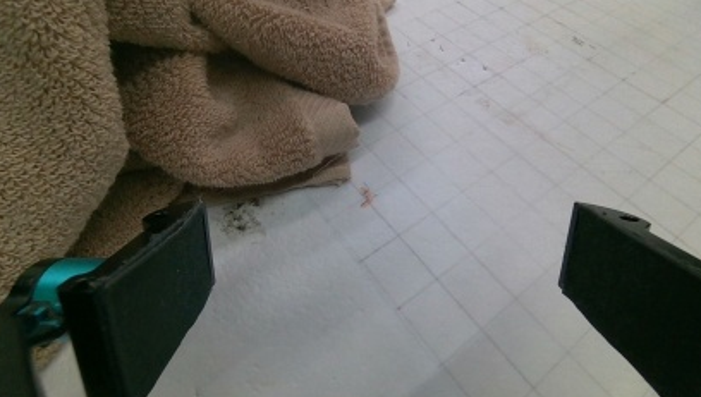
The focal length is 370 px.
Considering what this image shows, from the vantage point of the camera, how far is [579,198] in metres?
0.17

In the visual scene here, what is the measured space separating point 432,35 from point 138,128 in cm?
18.9

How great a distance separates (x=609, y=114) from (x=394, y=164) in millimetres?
130

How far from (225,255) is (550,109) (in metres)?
0.19

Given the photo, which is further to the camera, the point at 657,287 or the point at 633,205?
the point at 633,205

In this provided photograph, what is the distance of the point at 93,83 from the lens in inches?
4.12

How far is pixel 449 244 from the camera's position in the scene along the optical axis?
15.7 cm

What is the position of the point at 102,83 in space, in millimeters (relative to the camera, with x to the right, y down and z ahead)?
(-72, -33, 107)

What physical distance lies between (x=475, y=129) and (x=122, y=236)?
0.563 feet

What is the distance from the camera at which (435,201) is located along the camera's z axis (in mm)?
169

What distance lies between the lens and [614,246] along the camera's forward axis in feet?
0.26

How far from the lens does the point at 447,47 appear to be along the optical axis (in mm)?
237

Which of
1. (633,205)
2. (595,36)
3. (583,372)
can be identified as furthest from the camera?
(595,36)

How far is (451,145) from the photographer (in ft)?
0.62

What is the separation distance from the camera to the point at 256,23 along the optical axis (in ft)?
0.46

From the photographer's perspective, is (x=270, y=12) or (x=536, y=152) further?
(x=536, y=152)

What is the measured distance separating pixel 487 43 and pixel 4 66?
240 millimetres

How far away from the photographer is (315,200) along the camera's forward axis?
16.7 cm

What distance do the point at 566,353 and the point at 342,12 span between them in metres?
0.17

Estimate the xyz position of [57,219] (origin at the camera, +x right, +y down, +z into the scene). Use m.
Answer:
(-0.090, 0.006, 0.114)

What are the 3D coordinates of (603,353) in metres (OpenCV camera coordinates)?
(0.092, 0.056, 0.135)

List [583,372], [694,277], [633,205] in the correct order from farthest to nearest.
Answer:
1. [633,205]
2. [583,372]
3. [694,277]
